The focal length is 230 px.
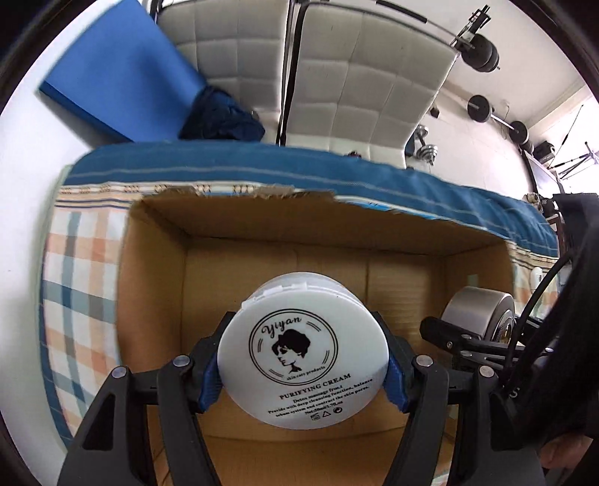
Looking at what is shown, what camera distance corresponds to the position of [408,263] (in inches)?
10.17

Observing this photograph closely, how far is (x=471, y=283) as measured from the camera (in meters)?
0.223

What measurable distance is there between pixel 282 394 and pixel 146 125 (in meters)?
0.587

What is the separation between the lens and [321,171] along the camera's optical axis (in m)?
0.266

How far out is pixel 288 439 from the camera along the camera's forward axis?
205 millimetres

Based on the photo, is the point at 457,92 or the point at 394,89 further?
the point at 457,92

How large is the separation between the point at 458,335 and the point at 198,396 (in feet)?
0.481

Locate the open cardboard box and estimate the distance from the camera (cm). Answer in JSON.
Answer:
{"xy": [240, 221], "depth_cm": 18.1}

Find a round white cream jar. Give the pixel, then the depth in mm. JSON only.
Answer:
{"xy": [303, 359], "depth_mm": 83}

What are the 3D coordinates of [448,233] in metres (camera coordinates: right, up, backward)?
(0.145, 0.021, -0.192)

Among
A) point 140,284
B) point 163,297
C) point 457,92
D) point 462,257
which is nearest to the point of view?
point 140,284

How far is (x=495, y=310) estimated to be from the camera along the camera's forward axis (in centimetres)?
11.0

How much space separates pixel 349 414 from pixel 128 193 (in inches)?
12.68

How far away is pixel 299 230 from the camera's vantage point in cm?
20.0

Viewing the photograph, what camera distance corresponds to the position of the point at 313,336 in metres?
0.082

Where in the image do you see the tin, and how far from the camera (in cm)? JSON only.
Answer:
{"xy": [479, 310], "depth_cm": 12.0}

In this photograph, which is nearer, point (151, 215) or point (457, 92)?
point (151, 215)

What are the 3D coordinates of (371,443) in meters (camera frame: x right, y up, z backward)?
(0.084, -0.228, -0.198)

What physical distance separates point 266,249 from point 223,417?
0.198m

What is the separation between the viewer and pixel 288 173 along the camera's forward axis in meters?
0.260
